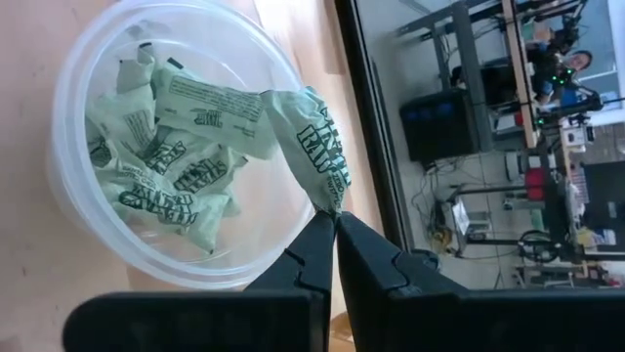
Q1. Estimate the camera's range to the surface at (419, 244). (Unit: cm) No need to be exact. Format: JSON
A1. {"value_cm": 258}

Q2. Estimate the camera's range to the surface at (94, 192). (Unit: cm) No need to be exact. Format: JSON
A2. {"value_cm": 8}

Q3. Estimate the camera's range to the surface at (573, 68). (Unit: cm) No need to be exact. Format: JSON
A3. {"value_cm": 261}

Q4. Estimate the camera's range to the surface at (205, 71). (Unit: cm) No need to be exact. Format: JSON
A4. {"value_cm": 14}

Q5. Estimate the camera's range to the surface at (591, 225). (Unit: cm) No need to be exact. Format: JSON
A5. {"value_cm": 286}

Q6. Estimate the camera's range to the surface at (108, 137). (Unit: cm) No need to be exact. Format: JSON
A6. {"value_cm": 12}

